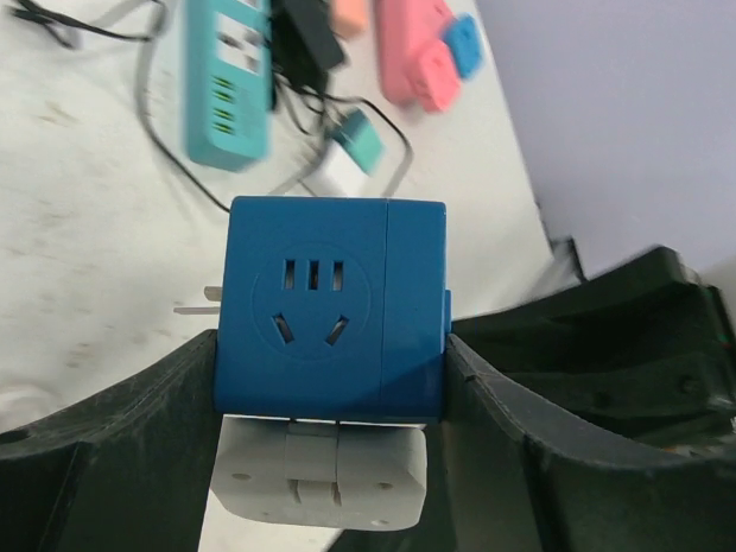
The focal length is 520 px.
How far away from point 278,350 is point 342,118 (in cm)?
36.1

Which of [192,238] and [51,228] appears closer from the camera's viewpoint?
[51,228]

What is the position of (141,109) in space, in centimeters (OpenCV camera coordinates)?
(-14.4, -10.6, 32.1)

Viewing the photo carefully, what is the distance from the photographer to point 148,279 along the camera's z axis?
0.311 metres

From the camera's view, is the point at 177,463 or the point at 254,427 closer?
the point at 177,463

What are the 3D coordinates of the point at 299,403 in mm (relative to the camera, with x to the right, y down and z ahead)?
(-17, 32, 129)

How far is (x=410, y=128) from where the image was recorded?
545 millimetres

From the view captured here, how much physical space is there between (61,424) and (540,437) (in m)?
0.074

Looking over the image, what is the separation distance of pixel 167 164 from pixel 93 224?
65 millimetres

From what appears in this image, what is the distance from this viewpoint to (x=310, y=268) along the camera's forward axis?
0.141m

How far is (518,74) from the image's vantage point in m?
0.772

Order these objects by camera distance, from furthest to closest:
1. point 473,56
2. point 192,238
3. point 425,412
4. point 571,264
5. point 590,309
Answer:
point 571,264, point 473,56, point 192,238, point 590,309, point 425,412

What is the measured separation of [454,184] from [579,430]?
1.768ft

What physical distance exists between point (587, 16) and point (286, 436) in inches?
29.25

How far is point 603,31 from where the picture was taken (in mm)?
688

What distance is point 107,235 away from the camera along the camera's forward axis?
295mm

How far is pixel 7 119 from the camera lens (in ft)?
0.864

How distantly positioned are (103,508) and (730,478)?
7.7cm

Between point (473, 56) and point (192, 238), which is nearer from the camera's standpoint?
point (192, 238)

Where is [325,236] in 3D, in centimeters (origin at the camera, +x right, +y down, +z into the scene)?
(-1.2, -1.1, 14.2)

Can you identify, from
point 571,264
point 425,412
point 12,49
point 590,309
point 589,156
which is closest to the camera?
point 425,412

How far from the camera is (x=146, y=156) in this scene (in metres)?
0.320

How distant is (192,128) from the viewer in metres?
0.333
